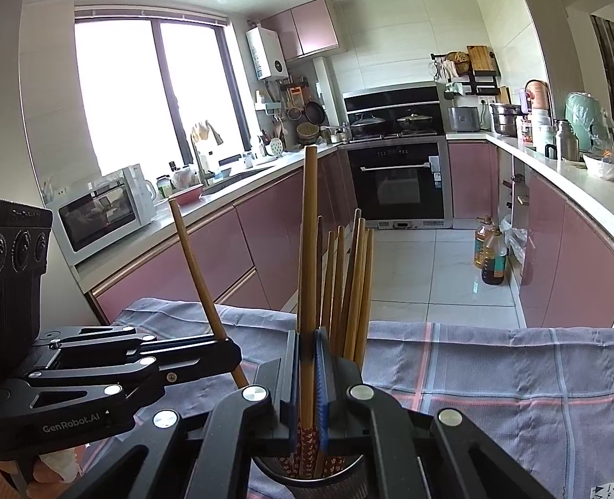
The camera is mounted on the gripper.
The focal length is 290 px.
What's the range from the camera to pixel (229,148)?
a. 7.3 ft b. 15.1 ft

a

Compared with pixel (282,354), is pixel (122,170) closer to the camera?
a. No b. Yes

a

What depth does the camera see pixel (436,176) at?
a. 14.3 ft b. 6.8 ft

b

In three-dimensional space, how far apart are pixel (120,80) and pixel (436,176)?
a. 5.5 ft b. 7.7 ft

b

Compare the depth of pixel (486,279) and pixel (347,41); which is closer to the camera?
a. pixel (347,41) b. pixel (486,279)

b

